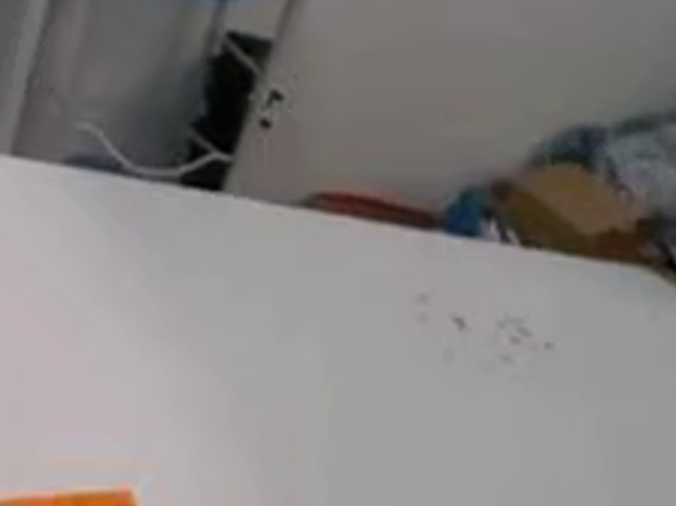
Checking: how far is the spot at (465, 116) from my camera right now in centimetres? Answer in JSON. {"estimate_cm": 252.1}
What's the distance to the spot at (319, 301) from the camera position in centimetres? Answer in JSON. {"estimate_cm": 63.7}
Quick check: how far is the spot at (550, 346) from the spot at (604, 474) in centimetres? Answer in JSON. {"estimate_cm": 15.4}
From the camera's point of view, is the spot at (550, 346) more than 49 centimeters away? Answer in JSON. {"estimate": true}
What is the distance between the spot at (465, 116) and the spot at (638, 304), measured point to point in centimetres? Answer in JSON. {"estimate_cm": 167.5}
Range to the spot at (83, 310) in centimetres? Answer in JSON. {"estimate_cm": 50.8}
